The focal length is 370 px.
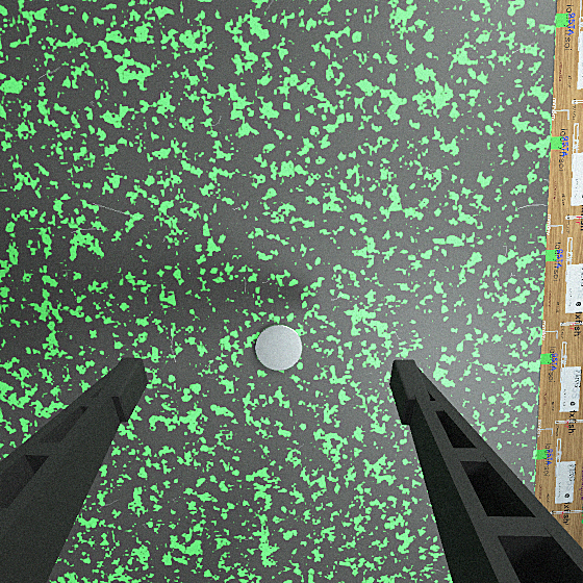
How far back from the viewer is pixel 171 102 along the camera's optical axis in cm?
14.0

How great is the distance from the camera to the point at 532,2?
5.38 inches

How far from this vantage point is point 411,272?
0.494 ft

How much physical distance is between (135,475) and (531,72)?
231 millimetres

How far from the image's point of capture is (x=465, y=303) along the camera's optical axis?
0.501 ft

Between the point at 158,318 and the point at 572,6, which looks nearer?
the point at 158,318

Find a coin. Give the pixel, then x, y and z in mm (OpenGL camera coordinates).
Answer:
(278, 347), at (-5, -23, -152)

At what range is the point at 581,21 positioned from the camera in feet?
2.975

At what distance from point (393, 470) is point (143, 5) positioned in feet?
0.695

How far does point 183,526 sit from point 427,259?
0.159m

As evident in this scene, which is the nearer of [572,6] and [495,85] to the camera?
[495,85]

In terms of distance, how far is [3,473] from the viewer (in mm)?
74

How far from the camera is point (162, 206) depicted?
5.74 inches

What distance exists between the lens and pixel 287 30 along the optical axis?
0.137 m

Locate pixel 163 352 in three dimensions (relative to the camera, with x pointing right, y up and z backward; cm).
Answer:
(-5.4, -2.6, -15.4)

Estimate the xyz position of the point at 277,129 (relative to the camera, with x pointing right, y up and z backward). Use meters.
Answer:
(-0.005, 0.063, -0.142)

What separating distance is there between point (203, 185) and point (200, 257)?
28mm

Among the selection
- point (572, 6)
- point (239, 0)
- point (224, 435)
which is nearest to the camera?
point (239, 0)
